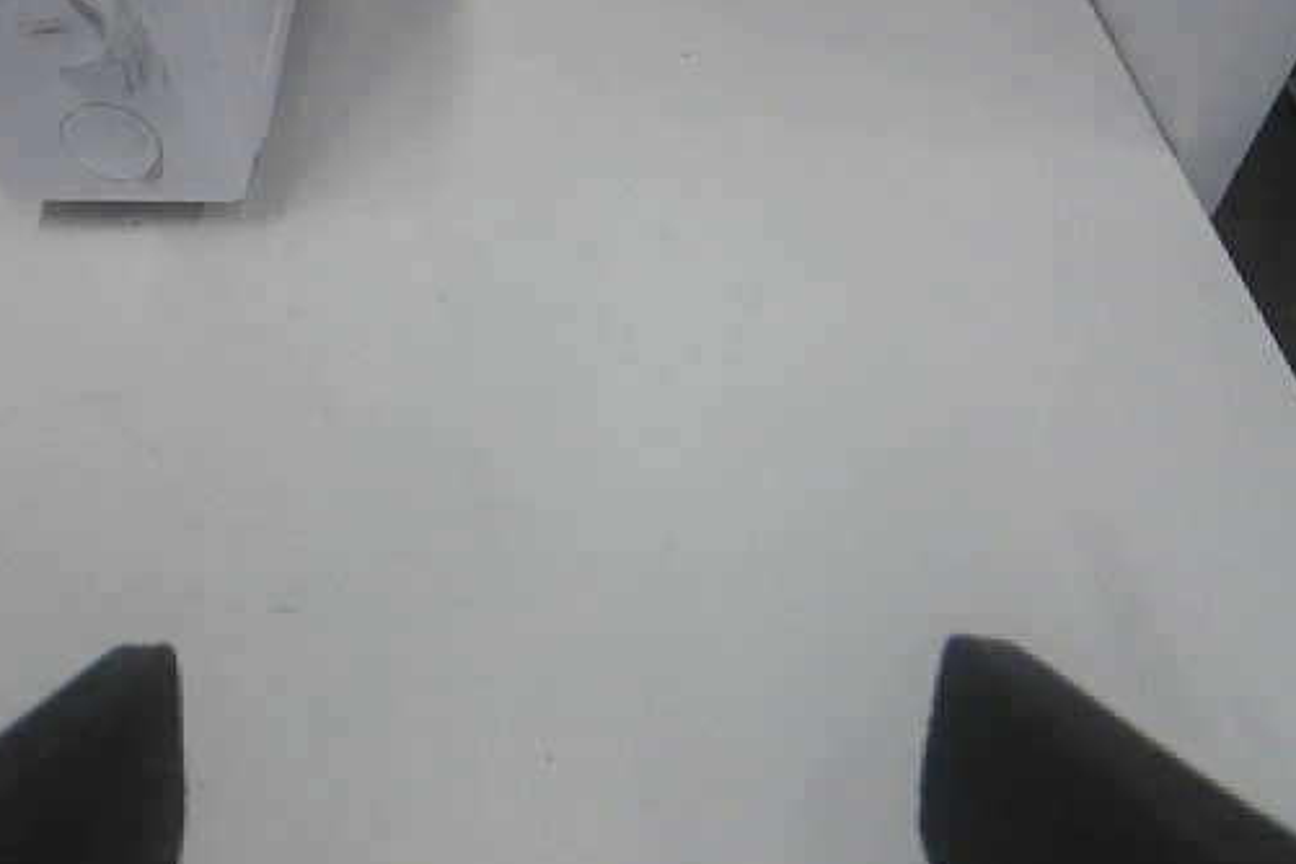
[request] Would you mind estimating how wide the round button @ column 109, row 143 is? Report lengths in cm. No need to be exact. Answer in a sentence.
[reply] In reality, the round button @ column 109, row 143 is 4 cm wide.
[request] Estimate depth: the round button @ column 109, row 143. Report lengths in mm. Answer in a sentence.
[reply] The round button @ column 109, row 143 sits 490 mm from the camera.
